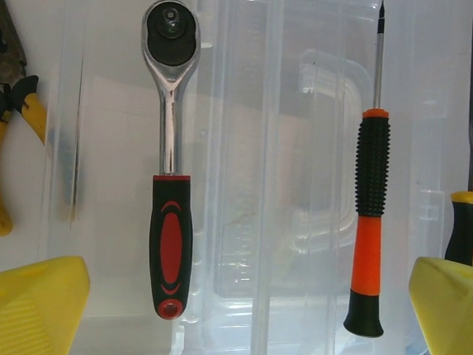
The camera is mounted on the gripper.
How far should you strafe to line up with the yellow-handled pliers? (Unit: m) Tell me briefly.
0.154 m left, more or less.
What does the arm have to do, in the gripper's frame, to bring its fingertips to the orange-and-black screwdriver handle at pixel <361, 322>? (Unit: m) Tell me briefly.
Go 0.047 m right, 0.050 m down and 0.021 m forward.
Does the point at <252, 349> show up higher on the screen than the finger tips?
No.
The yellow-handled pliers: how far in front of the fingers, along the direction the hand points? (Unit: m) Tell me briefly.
Something like 0.132 m.
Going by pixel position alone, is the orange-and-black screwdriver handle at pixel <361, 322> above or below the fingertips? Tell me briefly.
In the frame, the orange-and-black screwdriver handle at pixel <361, 322> is below the fingertips.
